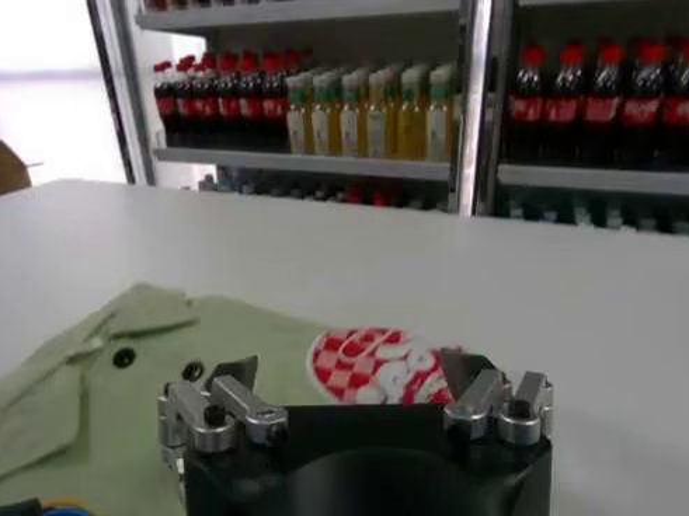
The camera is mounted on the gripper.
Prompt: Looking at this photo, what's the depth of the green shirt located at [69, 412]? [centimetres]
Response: approximately 29.3 cm

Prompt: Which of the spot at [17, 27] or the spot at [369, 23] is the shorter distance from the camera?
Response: the spot at [369, 23]

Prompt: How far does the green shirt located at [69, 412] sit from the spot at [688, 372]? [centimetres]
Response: approximately 40.7 cm

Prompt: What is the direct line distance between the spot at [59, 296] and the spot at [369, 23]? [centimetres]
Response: approximately 116.1 cm

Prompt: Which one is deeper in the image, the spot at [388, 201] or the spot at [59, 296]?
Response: the spot at [388, 201]

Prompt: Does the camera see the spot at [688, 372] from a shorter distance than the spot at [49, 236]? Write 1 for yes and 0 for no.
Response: 1

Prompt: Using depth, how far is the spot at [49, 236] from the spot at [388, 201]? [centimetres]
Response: approximately 83.6 cm

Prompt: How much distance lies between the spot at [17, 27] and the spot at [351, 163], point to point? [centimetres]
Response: approximately 216.5 cm

